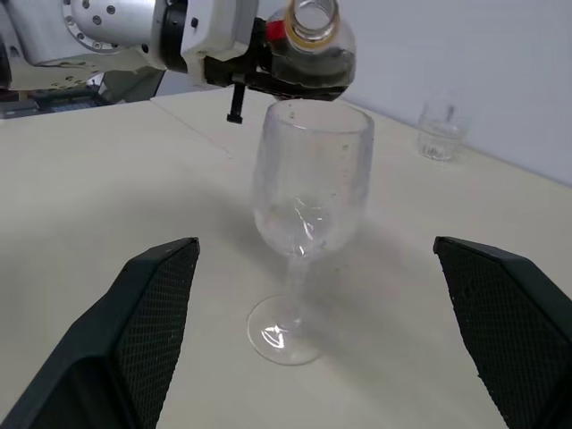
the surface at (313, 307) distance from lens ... 30.3 centimetres.
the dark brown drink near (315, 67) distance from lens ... 23.3 centimetres.
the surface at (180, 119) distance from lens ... 64.3 centimetres.
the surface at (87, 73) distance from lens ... 26.1 centimetres.
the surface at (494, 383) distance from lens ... 7.5 centimetres.
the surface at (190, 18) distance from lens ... 20.1 centimetres.
